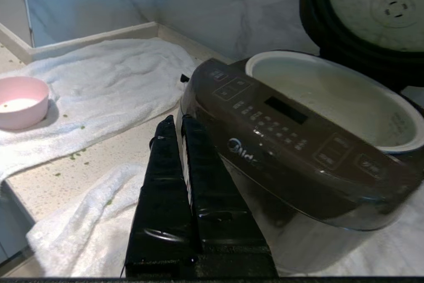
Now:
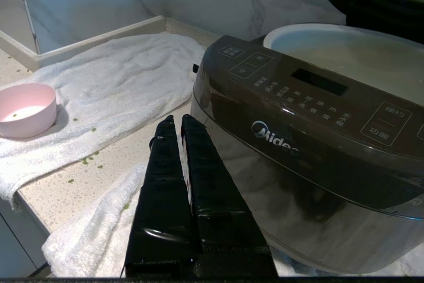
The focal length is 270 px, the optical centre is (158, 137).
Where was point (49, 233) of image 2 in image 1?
[34, 222]
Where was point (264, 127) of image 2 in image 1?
[238, 144]
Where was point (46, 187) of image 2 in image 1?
[33, 178]
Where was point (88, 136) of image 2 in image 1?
[76, 133]
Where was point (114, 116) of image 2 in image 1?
[103, 116]
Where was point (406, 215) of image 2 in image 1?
[342, 226]
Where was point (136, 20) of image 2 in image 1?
[130, 24]
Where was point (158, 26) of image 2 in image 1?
[151, 31]
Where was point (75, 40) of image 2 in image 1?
[69, 37]
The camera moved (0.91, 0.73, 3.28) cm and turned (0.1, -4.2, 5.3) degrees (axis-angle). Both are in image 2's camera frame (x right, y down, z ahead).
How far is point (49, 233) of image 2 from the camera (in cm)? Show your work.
Match in image 1: (34, 222)
Lens distortion: small
Without the rotation = (34, 222) rotated by (-0.1, 4.2, -5.3) degrees = (65, 230)
Parallax in x = 65 - 49 = 16 px
Pixels from centre = 65 - 158 = -93 px
Depth = (focal length × move right - pixels from centre × move ahead) / parallax = (270 × 0.91 - (-93) × 3.28) / 16 = (245.7 - (-305.04)) / 16 = 550.74 / 16 = 34.4 cm
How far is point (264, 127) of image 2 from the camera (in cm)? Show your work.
Match in image 1: (238, 144)
Lens distortion: small
Without the rotation = (238, 144) rotated by (-0.1, 4.2, -5.3) degrees = (260, 136)
Parallax in y = 136 - 127 = 9 px, too small to triangulate
Depth by eye ≈ 21.5 cm
